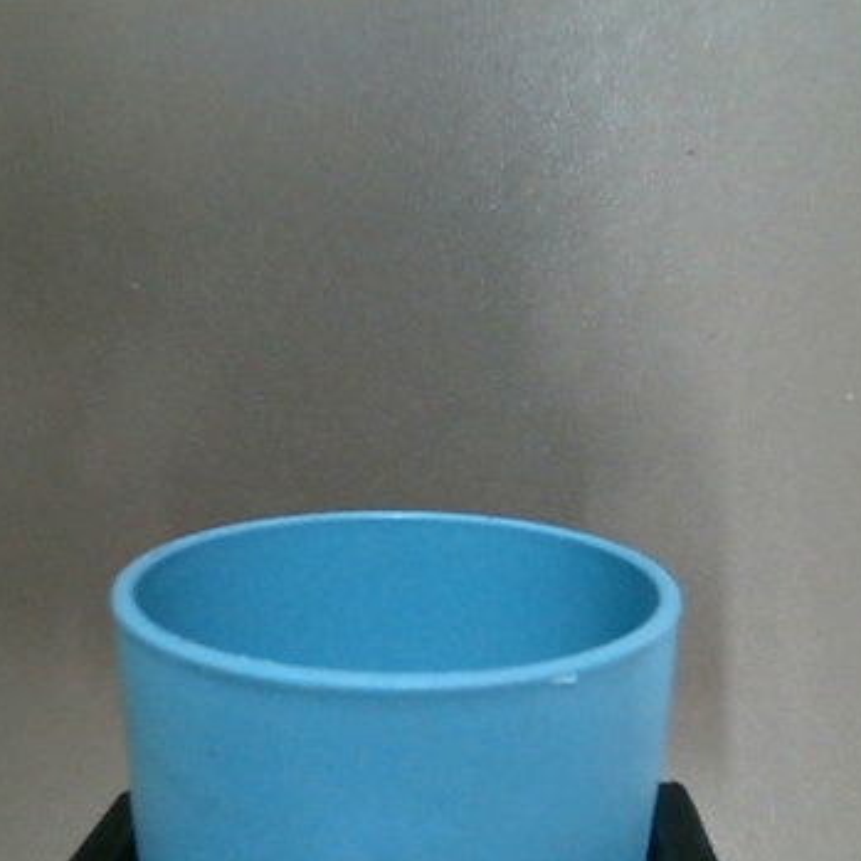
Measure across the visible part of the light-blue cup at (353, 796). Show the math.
Real span ≈ 7.0 cm
Opposite edges: (134, 796), (652, 796)
Span in the image = 652 − 134 = 518 px
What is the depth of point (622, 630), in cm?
15.6
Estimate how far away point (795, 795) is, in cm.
17.8
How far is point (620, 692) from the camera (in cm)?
12.5
